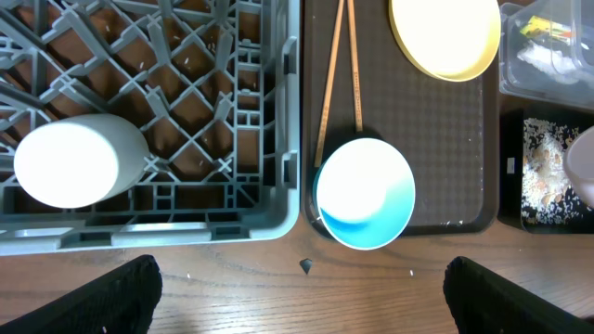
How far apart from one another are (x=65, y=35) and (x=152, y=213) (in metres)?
0.182

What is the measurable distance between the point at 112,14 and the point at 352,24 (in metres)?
0.260

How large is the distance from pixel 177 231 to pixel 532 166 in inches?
20.01

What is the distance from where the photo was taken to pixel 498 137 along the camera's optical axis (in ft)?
1.453

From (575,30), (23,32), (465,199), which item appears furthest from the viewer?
(575,30)

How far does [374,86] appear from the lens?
0.382 m

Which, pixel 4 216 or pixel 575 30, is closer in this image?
pixel 4 216

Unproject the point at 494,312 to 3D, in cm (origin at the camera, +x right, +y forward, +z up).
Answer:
(4.6, 7.1, -3.5)

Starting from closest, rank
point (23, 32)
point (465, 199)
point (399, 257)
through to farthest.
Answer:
point (23, 32) < point (399, 257) < point (465, 199)

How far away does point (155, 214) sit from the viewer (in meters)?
0.284

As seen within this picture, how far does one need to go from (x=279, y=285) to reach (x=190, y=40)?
277mm

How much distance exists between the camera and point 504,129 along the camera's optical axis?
0.448m

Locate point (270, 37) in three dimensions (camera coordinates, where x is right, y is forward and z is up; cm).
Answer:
(-2.8, 29.4, 12.7)

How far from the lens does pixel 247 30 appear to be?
32.3cm

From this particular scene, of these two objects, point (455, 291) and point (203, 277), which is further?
point (203, 277)

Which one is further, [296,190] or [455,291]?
[296,190]

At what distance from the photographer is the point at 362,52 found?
1.242 feet

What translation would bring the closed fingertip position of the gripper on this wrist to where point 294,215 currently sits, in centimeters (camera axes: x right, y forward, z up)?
(-0.3, 14.8, -0.5)

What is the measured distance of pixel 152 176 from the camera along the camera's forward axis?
285mm

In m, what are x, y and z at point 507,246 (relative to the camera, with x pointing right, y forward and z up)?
(0.315, 0.453, -0.120)

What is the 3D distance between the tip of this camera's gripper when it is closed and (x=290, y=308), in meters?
0.280

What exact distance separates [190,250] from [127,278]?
9.57 inches

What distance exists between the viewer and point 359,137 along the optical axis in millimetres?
373

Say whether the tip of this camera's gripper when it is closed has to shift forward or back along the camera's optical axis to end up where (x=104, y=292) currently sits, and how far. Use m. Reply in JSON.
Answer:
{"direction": "back", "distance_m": 0.022}

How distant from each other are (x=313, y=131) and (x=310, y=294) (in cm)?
19.1

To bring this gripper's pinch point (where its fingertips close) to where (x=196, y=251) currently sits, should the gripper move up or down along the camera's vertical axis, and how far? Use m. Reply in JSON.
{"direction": "down", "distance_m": 0.054}

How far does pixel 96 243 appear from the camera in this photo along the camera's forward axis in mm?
202
